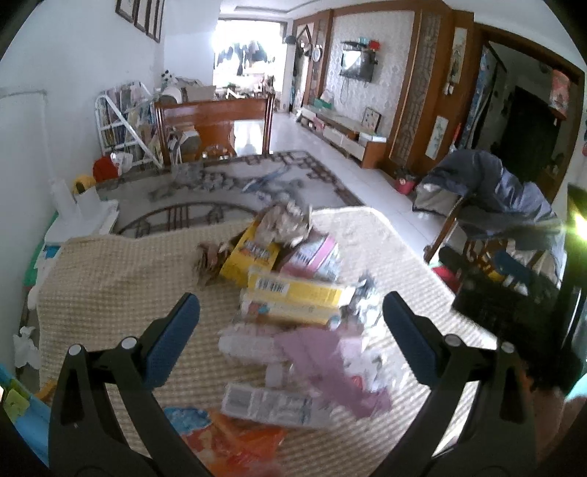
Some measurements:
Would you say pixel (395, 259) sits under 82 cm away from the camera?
yes
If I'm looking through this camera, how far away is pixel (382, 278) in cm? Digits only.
37.6
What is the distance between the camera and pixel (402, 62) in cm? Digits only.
186.3
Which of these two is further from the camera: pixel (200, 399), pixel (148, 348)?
pixel (200, 399)
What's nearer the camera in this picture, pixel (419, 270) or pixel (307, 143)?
pixel (419, 270)
